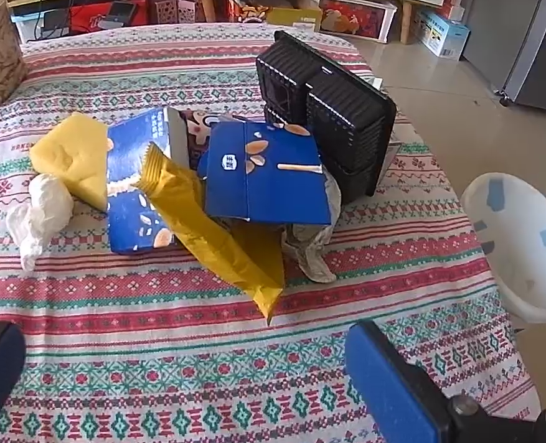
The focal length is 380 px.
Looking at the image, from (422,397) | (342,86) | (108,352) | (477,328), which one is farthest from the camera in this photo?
(477,328)

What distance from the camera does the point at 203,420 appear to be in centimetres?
19.3

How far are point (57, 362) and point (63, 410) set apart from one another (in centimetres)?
3.1

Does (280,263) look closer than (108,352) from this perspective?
No

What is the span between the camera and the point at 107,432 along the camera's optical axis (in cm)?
17.7

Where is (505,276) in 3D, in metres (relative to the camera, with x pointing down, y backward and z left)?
(0.078, -0.481, -0.345)

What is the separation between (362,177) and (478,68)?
1.40 m

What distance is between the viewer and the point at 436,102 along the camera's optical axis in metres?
1.09

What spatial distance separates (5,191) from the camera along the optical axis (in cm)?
25.6

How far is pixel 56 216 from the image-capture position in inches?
8.95

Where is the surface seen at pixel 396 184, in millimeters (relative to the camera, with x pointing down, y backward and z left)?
(-33, -342, -115)

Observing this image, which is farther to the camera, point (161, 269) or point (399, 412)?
point (161, 269)

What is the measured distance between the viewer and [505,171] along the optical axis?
95.4cm

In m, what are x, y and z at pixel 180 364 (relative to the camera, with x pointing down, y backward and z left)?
(0.086, -0.212, 0.052)

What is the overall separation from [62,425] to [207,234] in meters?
0.14

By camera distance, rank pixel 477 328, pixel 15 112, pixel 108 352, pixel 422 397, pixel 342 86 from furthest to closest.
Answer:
pixel 15 112
pixel 477 328
pixel 342 86
pixel 108 352
pixel 422 397

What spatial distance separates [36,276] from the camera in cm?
22.3

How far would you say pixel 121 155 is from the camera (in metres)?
0.24

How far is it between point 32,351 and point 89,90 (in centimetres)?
28.2

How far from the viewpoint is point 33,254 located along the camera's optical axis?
205mm

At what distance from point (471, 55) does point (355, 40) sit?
1.727ft

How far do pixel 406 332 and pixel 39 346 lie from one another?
244 millimetres

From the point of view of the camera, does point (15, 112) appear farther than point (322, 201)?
Yes
